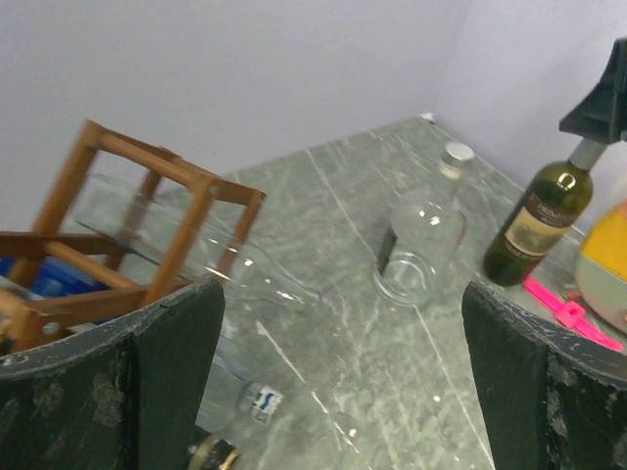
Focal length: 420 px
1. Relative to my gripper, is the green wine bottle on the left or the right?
Right for the green wine bottle.
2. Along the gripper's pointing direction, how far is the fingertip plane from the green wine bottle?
About 28.7 centimeters, forward only.
